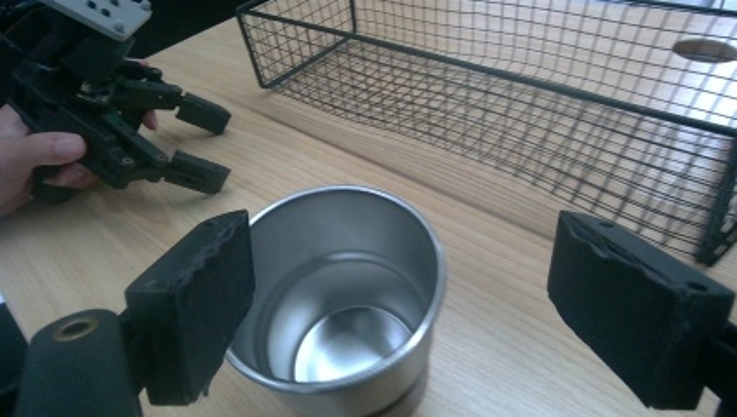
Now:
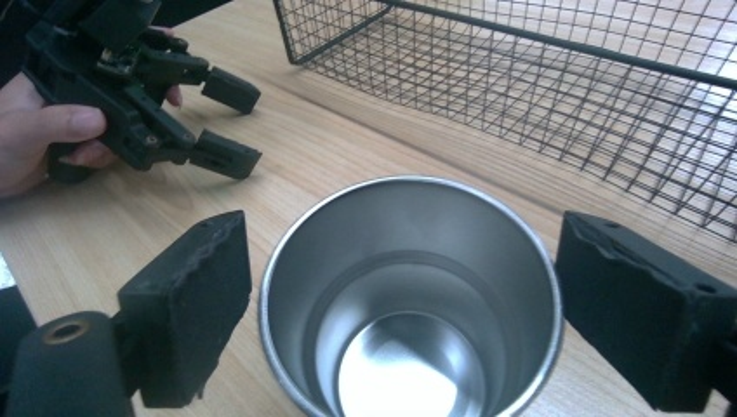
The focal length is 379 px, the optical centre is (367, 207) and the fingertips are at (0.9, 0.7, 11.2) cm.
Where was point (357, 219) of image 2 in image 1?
[298, 224]
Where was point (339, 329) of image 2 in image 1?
[290, 319]
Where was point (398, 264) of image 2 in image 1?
[341, 262]
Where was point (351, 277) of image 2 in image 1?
[300, 274]
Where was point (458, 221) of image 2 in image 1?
[381, 222]
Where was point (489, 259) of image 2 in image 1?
[406, 253]
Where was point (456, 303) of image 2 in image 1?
[390, 293]
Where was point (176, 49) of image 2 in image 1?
[151, 78]
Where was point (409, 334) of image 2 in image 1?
[359, 326]
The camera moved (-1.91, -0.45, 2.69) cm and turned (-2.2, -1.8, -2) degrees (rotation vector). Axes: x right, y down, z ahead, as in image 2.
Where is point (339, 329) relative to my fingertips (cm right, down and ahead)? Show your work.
Match in image 1: (290, 319)
Lens distortion: small
Without the rotation = (290, 319) rotated by (2.2, 1.8, 2) degrees = (300, 300)
Parallax in x = 300 − 339 = -39 px
Pixels from centre = 300 − 367 = -67 px
Depth = (focal length × move right − pixels from centre × move ahead) ÷ parallax = (379 × (-1.91) − (-67) × 2.69) ÷ (-39) = (-723.89 − (-180.23)) ÷ (-39) = -543.66 ÷ (-39) = 13.9 cm
Right of the camera = (x − centre x) × depth ÷ focal length = (339 − 367) × 13.9 ÷ 379 = -1.0 cm
Down from the camera = (y − centre y) × depth ÷ focal length = (329 − 207) × 13.9 ÷ 379 = 4.5 cm
From the fingertips = (right, down, depth) − fingertips = (-1.0, 4.5, 13.9) − (0.9, 0.7, 11.2) = (-1.9, 3.8, 2.7) cm
Is that point where the fingertips would close? no
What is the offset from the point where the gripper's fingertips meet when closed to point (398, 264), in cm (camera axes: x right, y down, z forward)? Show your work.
Match in image 1: (341, 262)
Lens distortion: small
Without the rotation = (341, 262) rotated by (2.2, 1.8, 2) degrees = (351, 246)
Parallax in x = 351 − 398 = -47 px
Pixels from centre = 351 − 367 = -16 px
Depth = (focal length × move right − pixels from centre × move ahead) ÷ parallax = (379 × (-1.91) − (-16) × 2.69) ÷ (-47) = (-723.89 − (-43.04)) ÷ (-47) = -680.85 ÷ (-47) = 14.5 cm
Right of the camera = (x − centre x) × depth ÷ focal length = (398 − 367) × 14.5 ÷ 379 = 1.2 cm
Down from the camera = (y − centre y) × depth ÷ focal length = (264 − 207) × 14.5 ÷ 379 = 2.2 cm
From the fingertips = (right, down, depth) − fingertips = (1.2, 2.2, 14.5) − (0.9, 0.7, 11.2) = (0.3, 1.5, 3.3) cm
Is that point where the fingertips would close? no
